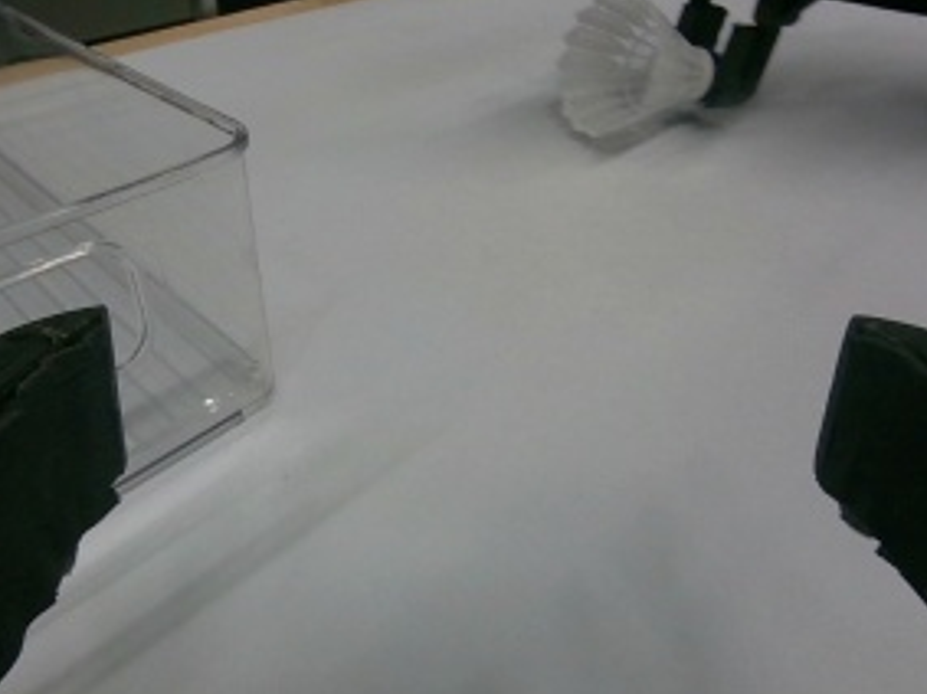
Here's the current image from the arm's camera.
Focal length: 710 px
The white plastic shuttlecock is approximately 5.9 centimetres in width.
The estimated depth of the white plastic shuttlecock from the camera is 32.9 centimetres.
